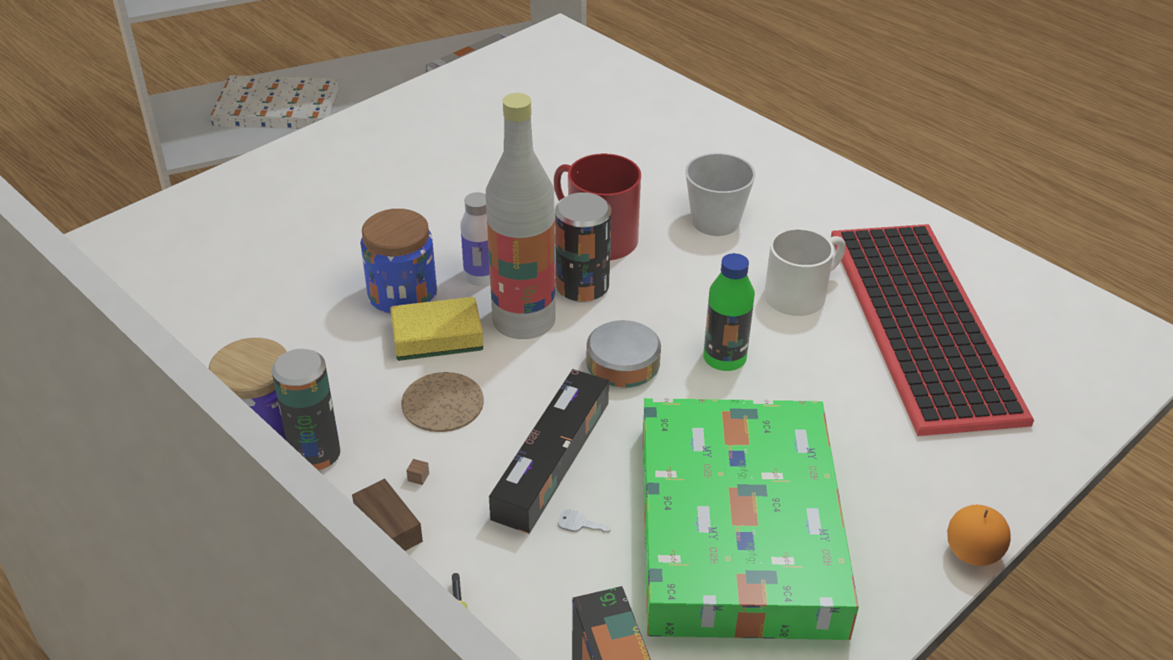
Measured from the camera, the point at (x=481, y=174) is 1.7 m away.
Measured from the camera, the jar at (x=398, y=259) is 1.5 m away.
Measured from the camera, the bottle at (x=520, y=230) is 1.4 m away.
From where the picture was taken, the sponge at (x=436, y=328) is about 1.5 m away.
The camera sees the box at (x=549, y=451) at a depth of 1.3 m.
